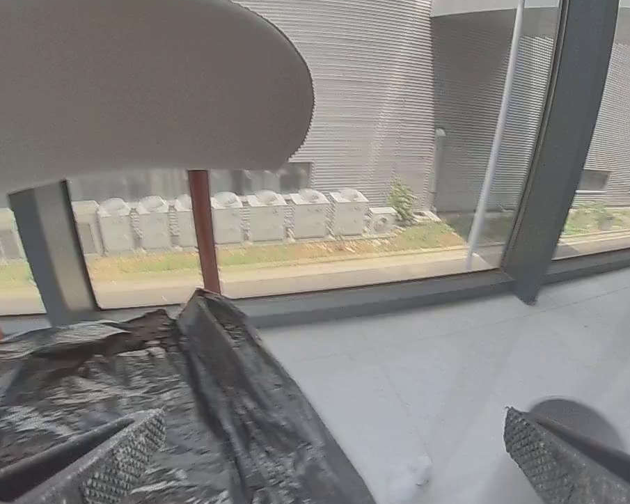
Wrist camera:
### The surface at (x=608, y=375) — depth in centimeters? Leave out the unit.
86.9

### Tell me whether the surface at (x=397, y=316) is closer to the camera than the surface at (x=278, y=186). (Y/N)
N.

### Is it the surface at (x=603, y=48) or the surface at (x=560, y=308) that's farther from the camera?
surface at (x=560, y=308)

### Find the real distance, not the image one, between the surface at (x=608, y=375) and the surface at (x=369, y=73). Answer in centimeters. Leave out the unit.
111.1

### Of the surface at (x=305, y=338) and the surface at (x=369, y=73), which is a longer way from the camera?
surface at (x=305, y=338)

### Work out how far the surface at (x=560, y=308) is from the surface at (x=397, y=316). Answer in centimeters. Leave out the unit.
63.7

